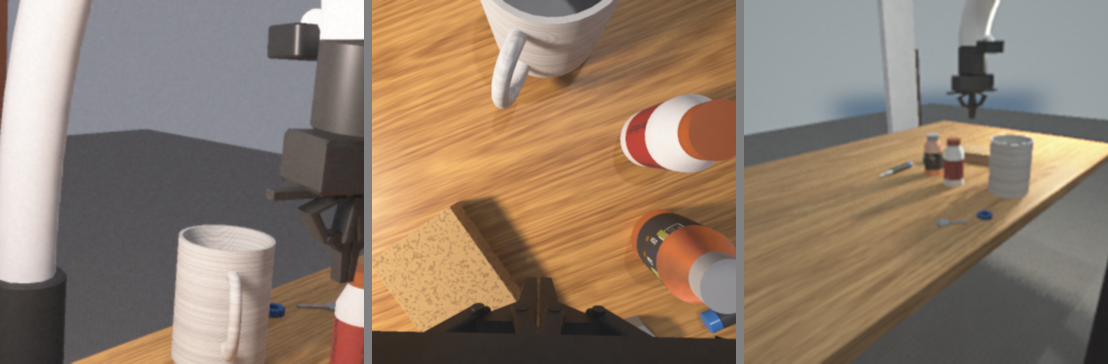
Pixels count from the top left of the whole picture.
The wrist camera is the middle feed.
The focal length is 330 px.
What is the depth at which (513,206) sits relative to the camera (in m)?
0.267

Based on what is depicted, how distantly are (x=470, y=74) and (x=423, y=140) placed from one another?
2.53 inches

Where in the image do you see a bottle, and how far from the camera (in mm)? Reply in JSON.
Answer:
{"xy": [694, 261], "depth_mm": 191}

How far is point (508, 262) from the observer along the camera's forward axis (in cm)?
27.1

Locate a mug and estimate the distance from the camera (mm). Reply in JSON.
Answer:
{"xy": [544, 38], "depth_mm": 168}

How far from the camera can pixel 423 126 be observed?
257mm

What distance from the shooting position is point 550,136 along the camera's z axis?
0.863ft

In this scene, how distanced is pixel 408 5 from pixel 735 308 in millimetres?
299

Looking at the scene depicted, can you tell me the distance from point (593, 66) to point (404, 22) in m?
0.151

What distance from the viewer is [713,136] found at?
0.544 feet

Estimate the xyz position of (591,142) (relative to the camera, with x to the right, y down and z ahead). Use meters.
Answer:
(0.030, -0.032, 0.265)

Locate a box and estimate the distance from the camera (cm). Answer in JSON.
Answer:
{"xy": [445, 270], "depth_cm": 24.3}

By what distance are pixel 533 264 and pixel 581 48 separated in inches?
6.62

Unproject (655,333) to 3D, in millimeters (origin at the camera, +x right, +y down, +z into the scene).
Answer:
(83, 124, 276)

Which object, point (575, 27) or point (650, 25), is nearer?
point (575, 27)

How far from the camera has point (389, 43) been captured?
250 mm

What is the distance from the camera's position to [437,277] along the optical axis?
0.244 metres

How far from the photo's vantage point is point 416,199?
10.33 inches
